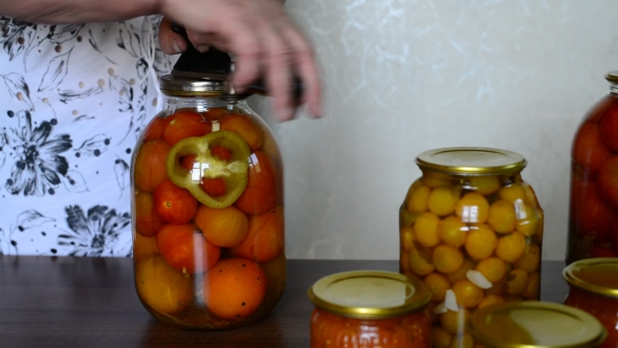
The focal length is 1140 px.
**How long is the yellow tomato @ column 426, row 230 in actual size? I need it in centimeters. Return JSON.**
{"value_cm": 2.9}

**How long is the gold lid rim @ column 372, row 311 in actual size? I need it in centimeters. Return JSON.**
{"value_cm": 9.3}

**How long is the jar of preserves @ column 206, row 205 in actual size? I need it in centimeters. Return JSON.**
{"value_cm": 24.6}

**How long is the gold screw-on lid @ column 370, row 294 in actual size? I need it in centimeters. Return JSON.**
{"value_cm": 9.5}

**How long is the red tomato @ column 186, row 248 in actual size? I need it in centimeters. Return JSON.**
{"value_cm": 5.8}

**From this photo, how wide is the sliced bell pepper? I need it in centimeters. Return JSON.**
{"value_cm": 7.2}

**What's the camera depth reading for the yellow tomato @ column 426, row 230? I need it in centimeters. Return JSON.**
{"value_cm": 95.1}

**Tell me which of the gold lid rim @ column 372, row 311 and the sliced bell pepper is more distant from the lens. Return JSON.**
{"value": "sliced bell pepper"}

